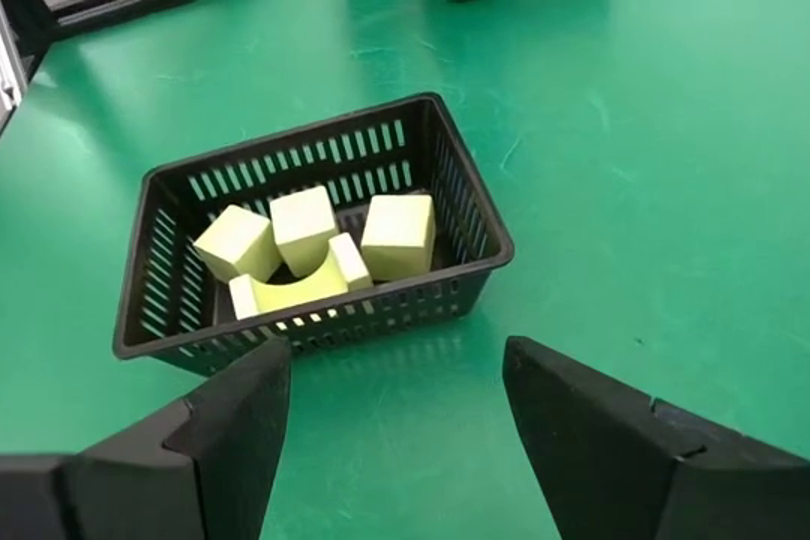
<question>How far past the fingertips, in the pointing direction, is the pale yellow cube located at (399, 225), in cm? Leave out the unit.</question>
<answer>11.5</answer>
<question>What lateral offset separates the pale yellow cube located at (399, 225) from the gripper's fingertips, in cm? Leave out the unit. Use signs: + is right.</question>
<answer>1.0</answer>
